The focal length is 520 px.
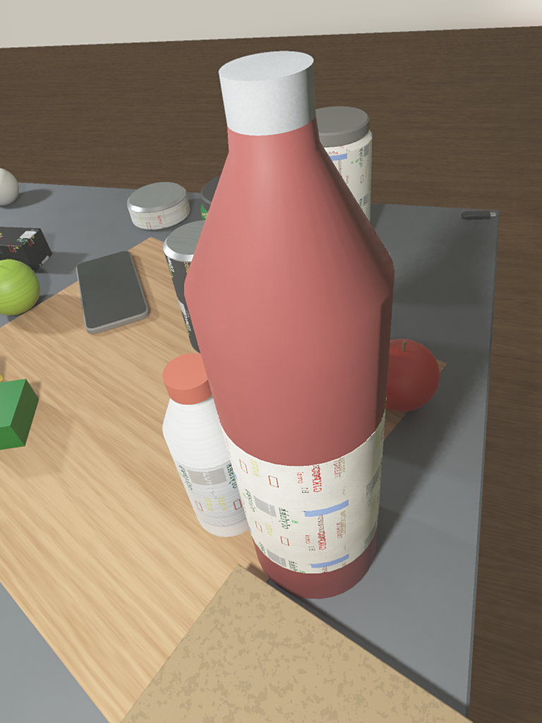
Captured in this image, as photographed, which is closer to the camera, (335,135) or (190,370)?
(190,370)

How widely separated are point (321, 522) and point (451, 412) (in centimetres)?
21.7

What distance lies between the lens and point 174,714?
0.945 feet

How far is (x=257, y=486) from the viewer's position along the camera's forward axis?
0.27 metres

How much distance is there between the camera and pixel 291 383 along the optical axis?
0.662 feet

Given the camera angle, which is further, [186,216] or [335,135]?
[186,216]

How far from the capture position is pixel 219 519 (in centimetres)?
36.9

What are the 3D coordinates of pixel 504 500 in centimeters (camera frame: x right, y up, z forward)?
(52.7, -31.5, 117.4)

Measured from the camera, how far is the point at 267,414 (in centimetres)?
21.7

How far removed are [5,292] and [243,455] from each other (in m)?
0.45

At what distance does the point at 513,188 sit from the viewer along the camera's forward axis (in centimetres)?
216.6

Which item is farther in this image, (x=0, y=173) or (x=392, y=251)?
(x=0, y=173)

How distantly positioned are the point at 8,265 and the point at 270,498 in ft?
1.55

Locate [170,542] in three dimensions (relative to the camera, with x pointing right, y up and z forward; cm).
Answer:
(-7.5, -13.5, 38.9)

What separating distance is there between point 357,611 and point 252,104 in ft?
1.01

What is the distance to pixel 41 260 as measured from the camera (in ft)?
2.28

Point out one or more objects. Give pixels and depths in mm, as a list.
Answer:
- plug (478,214): 657 mm
- bottle (201,447): 313 mm

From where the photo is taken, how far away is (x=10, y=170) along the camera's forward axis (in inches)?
114.47
